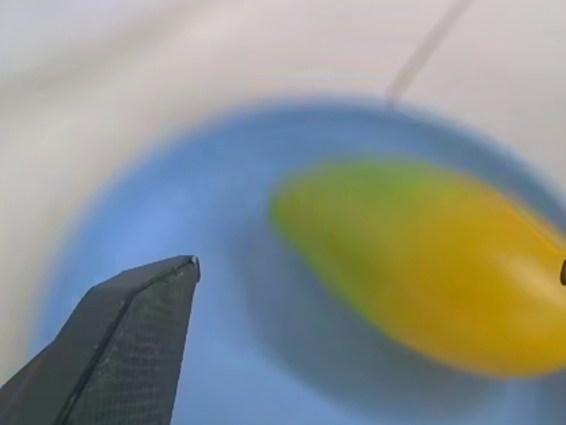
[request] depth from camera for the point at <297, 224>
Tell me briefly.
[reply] In camera coordinates, the point at <297, 224> has a depth of 7.1in.
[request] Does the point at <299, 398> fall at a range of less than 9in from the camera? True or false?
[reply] True
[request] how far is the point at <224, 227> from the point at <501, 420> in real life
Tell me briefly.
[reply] The actual distance between the point at <501, 420> and the point at <224, 227> is close to 4.5in.
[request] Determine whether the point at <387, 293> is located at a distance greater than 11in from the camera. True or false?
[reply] False
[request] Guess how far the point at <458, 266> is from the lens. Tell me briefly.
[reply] Relative to the camera, the point at <458, 266> sits at a depth of 5.9in.
